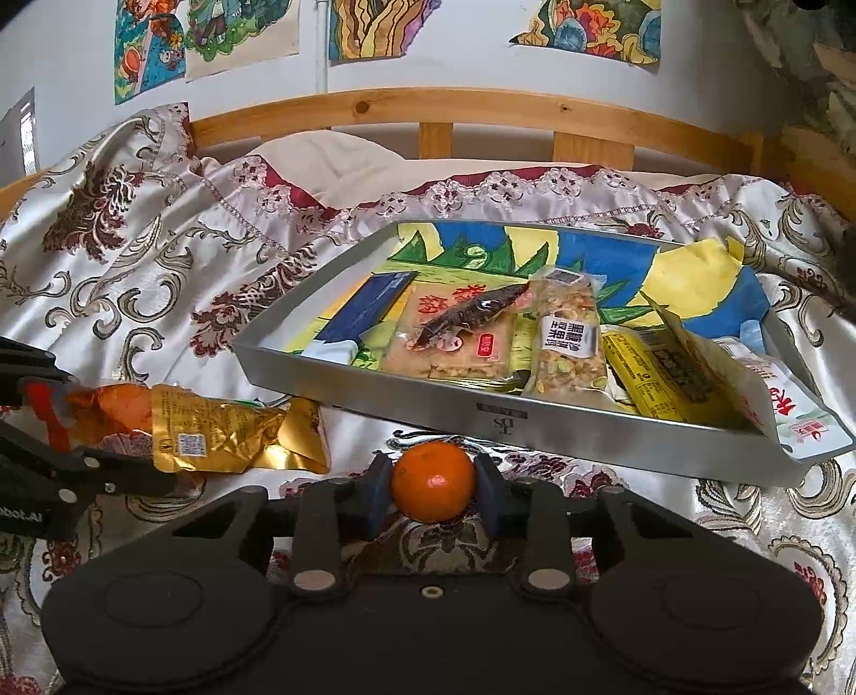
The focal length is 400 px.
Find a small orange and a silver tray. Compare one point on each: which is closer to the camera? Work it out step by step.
Small orange: at (433, 481), depth ~ 13.0 cm
Silver tray: at (535, 422), depth ~ 17.4 cm
Comparison: 13.0 < 17.4
Answer: small orange
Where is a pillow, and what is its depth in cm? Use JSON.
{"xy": [332, 160], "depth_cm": 49.6}
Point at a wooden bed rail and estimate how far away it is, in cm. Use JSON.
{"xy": [428, 112], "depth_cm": 47.9}
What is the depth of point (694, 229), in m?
0.359
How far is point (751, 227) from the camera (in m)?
0.292
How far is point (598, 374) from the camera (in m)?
0.188
